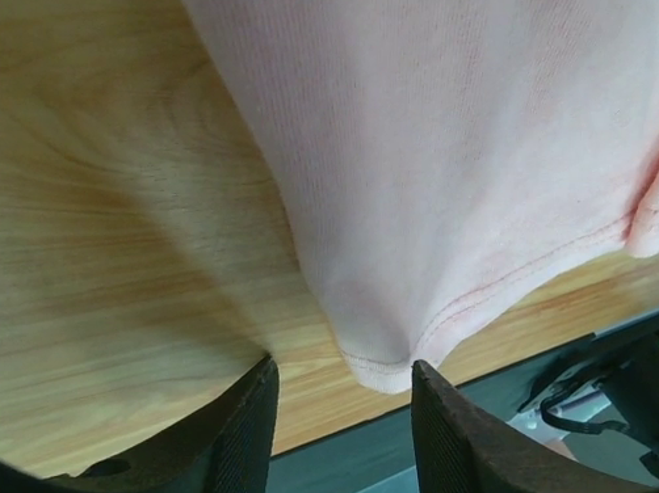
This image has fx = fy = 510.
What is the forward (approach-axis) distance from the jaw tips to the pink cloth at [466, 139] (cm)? Looks like 1.2 cm.
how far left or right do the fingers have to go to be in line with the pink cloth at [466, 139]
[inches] It comes to 1.0 in to the right.
